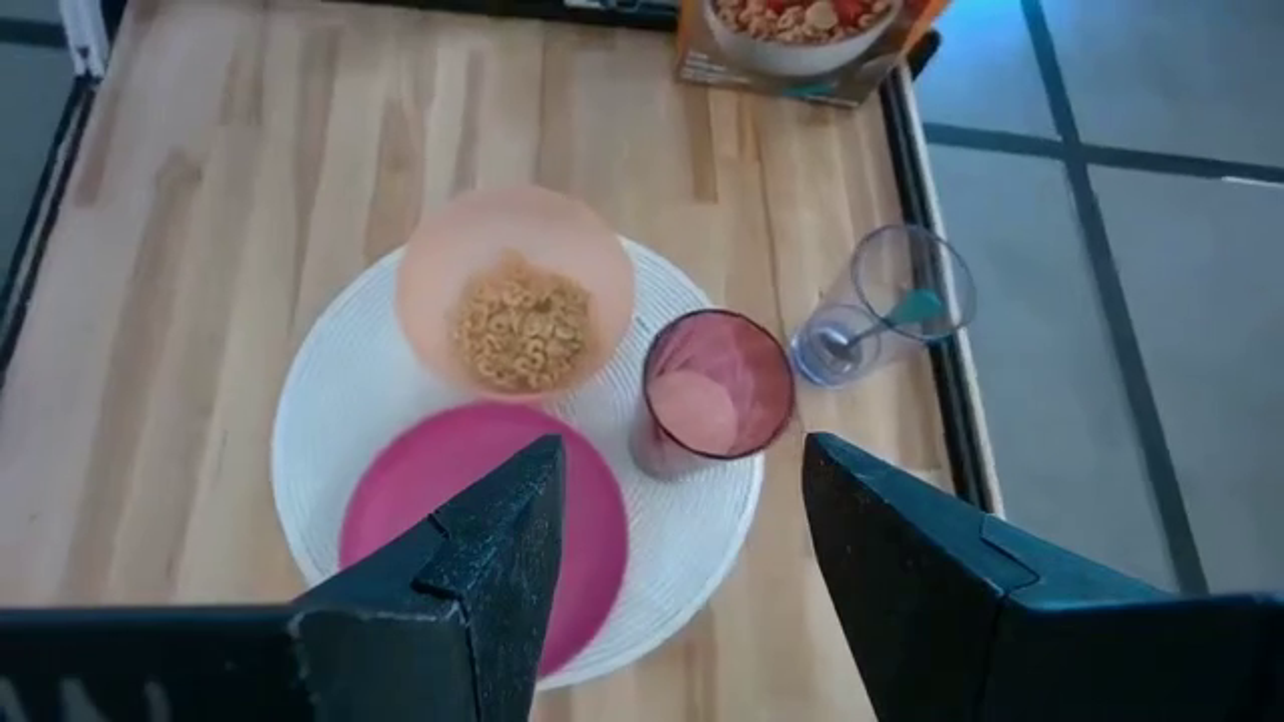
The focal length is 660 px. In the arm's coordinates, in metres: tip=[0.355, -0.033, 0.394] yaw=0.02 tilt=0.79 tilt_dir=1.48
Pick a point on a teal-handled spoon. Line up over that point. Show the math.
Teal-handled spoon: pixel (907, 313)
Spot straight below the gripper: (592, 609)
Offset right in the image ≈ 0.209 m
Offset up in the image ≈ 0.192 m
Image right, in the arm's axes = (cos(yaw), sin(yaw)) = (cos(0.02), sin(0.02)) = (1.000, 0.020)
Image up, in the arm's axes = (-sin(yaw), cos(yaw)) = (-0.020, 1.000)
Move = offset right × image right + offset up × image up = 0.209 × (1.000, 0.020) + 0.192 × (-0.020, 1.000) = (0.205, 0.196) m
Goal = tip + move = (0.355, -0.033) + (0.205, 0.196) = (0.560, 0.163) m
Length of the move = √(0.205² + 0.196²) = 0.284 m
Already lined up (within 0.02 m)? 0.284 ≥ 0.02, so no
